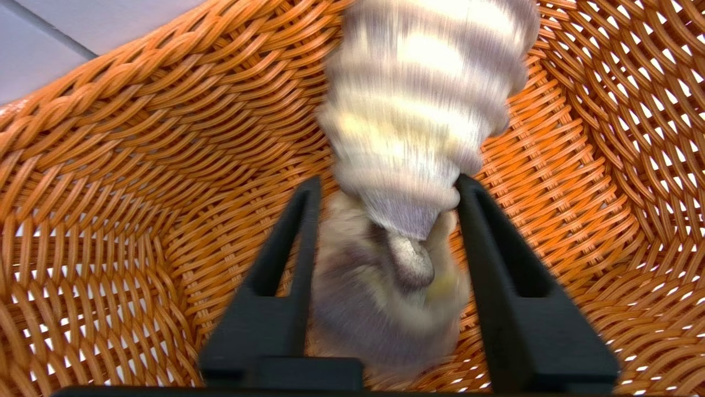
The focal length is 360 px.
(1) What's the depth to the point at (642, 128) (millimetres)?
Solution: The camera is 157 millimetres from the point at (642, 128).
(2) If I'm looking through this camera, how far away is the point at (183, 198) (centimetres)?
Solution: Approximately 18.7 centimetres.
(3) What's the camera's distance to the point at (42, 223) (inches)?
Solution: Maybe 5.7 inches.
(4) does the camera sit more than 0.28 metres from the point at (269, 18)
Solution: no
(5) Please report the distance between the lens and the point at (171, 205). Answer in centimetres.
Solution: 18.7 centimetres or so.
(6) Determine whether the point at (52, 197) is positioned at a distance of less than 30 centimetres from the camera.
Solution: yes
